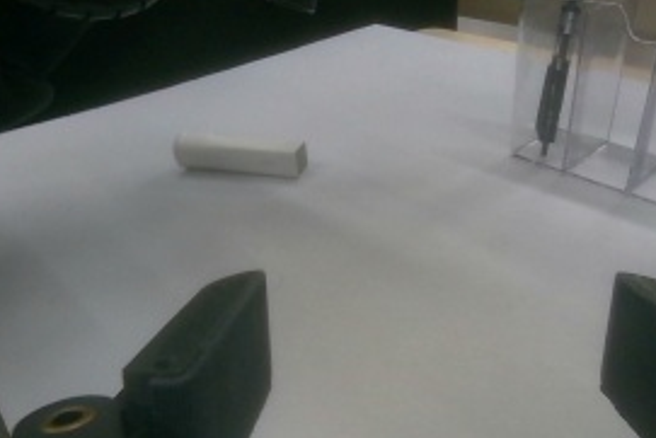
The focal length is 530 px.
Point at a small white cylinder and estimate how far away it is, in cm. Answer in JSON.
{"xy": [240, 156], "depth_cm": 34.8}
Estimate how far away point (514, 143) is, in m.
0.35
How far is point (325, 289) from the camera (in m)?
0.26
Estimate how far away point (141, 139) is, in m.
0.41
